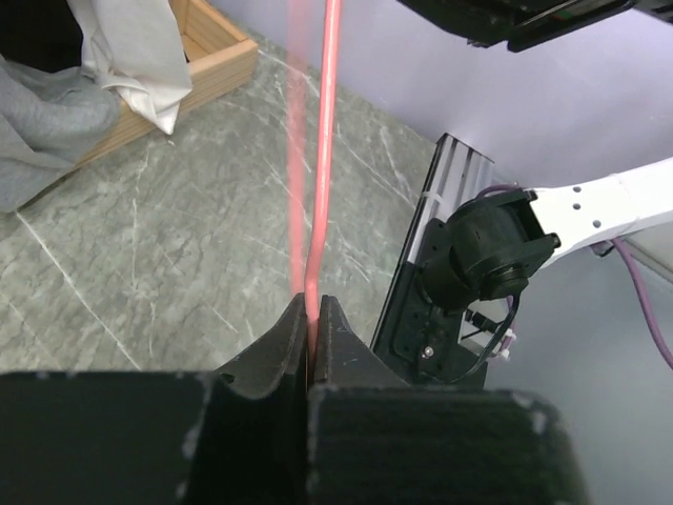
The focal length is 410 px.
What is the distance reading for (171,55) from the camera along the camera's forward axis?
34.7 cm

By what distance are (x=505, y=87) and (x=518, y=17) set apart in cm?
48.4

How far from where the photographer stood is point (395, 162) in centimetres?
56.5

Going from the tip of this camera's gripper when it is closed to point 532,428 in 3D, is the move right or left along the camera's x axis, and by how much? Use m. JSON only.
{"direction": "right", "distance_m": 0.021}

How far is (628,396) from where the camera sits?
0.520m

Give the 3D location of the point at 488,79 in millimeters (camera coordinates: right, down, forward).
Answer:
(212, -243, 565)

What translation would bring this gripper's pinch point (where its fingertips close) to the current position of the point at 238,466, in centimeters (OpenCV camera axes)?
(-0.6, 0.8, -10.0)

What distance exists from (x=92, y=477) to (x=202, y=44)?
1.869 feet

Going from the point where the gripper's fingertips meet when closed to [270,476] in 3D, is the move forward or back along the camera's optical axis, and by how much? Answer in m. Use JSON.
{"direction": "back", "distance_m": 0.085}

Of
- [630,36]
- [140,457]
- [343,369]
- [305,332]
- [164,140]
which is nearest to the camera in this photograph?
[140,457]

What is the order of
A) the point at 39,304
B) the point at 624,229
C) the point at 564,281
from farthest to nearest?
1. the point at 564,281
2. the point at 624,229
3. the point at 39,304

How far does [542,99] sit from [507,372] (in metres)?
0.373

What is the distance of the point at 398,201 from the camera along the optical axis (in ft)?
1.732

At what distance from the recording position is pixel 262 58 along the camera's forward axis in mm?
563

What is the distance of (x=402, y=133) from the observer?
0.607 m

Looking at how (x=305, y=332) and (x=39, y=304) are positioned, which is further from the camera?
(x=39, y=304)

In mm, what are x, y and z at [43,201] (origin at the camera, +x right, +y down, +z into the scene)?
(-251, -46, 351)

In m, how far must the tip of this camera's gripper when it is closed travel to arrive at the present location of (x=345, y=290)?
0.280

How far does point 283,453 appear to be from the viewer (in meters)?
0.063

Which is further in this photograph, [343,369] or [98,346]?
[98,346]

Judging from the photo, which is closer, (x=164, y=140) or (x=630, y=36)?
(x=164, y=140)

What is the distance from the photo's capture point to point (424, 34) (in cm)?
54.6

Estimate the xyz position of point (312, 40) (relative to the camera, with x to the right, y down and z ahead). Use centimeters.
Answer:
(-3.2, -31.2, 59.5)

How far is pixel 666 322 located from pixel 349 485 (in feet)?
2.641

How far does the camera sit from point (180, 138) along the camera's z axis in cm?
44.1

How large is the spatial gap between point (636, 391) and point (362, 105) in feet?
1.756

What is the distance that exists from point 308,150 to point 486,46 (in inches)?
14.45
